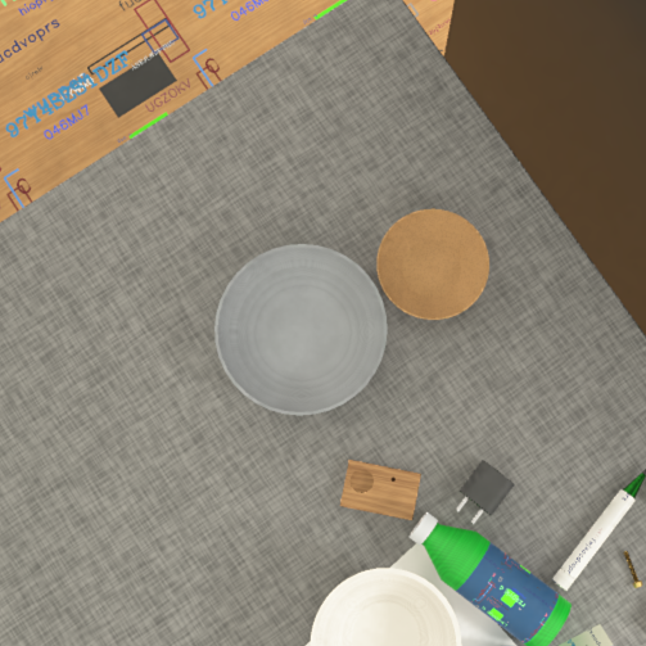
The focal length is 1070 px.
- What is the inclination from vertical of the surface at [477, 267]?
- Approximately 48°
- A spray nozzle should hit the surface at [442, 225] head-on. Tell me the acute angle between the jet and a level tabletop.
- Approximately 50°
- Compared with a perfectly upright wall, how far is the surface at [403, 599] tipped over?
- Approximately 41°
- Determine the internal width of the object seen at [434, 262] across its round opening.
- Approximately 11.1 cm
